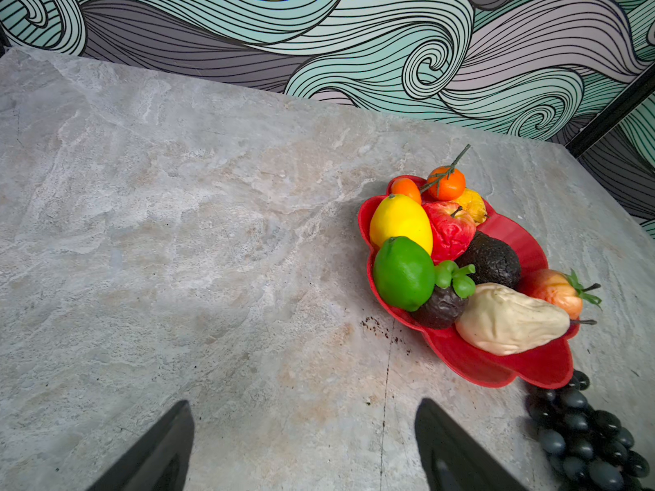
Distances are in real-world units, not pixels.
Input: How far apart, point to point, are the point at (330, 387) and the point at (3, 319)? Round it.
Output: Roughly 0.27 metres
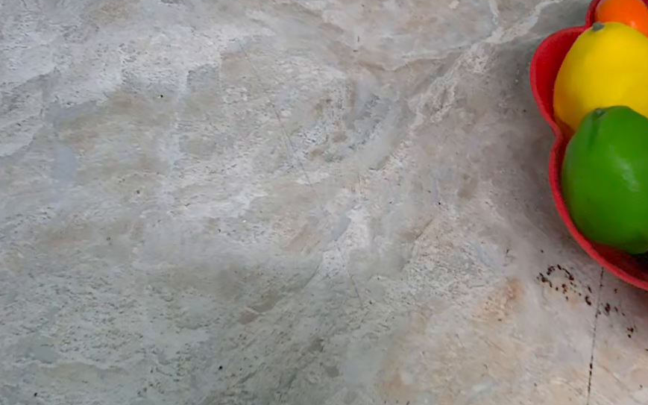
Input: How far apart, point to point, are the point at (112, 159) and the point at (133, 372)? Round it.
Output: Roughly 0.10 metres
